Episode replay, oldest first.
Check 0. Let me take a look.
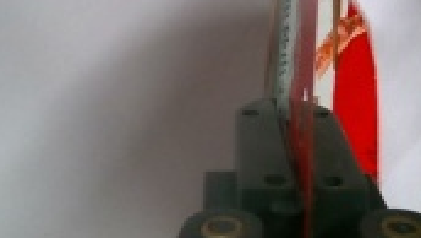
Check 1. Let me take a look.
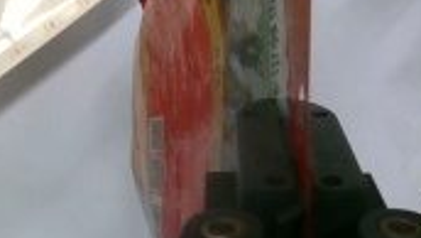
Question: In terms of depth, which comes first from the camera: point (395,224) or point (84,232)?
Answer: point (395,224)

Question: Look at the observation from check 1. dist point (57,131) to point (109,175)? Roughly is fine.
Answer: 42 mm

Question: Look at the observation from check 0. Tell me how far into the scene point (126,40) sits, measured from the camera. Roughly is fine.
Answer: 221 mm

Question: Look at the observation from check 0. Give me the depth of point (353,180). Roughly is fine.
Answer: 83 mm

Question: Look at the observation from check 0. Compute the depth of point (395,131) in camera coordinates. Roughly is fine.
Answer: 294 mm

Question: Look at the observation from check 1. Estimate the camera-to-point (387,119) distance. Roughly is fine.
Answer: 392 mm

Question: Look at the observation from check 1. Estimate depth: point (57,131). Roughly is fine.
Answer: 331 mm

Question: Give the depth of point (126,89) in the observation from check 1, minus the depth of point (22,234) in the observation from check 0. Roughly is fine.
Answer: 142 mm

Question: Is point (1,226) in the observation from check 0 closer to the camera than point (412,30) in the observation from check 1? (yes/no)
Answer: yes

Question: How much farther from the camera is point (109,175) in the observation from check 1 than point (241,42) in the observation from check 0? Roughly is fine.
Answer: 92 mm

